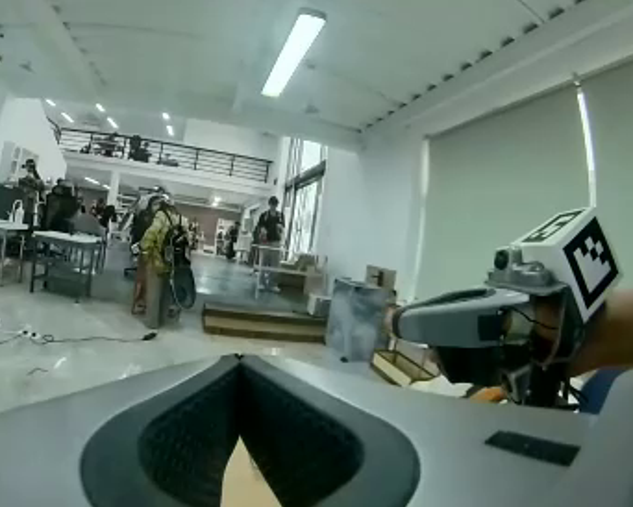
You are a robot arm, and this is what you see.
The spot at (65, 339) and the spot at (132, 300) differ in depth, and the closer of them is the spot at (65, 339).
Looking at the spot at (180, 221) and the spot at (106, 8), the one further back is the spot at (180, 221).
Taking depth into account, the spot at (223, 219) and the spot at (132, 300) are eight feet apart.
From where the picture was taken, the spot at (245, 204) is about seventeen feet away.
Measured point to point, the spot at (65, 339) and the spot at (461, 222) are thirteen feet apart.
